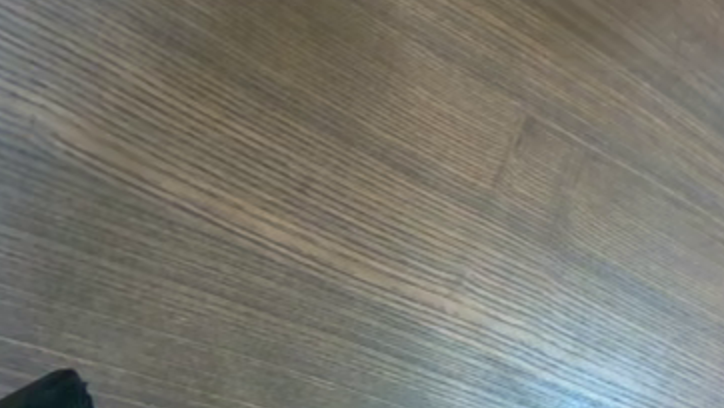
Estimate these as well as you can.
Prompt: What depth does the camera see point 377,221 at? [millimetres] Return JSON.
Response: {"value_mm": 254}

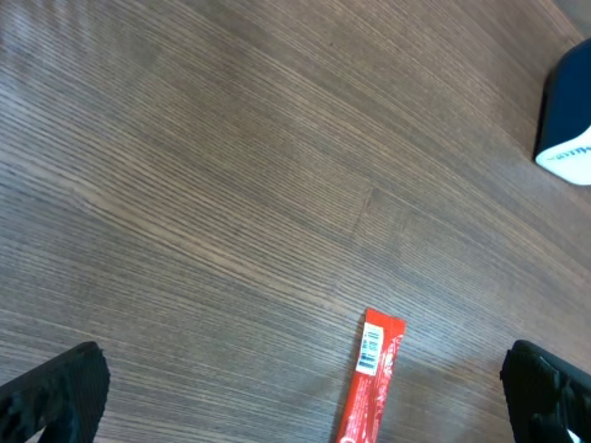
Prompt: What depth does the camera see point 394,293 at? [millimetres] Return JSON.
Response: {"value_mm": 290}

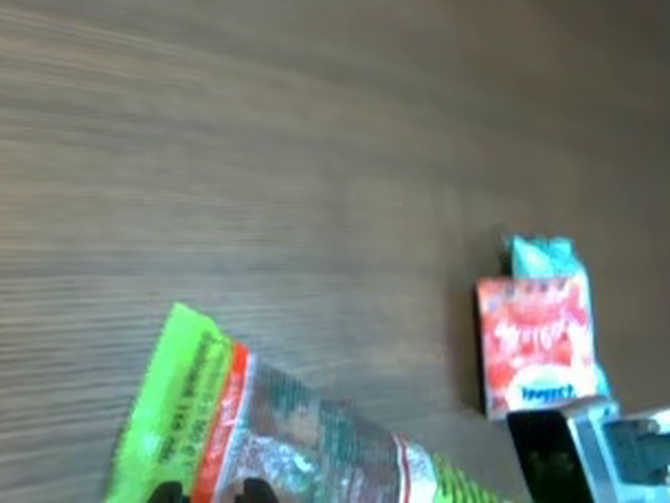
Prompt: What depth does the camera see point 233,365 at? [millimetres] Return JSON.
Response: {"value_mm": 283}

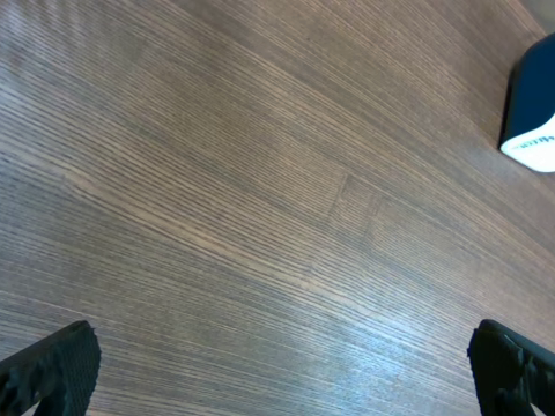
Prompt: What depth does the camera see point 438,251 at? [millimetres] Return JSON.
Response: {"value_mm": 324}

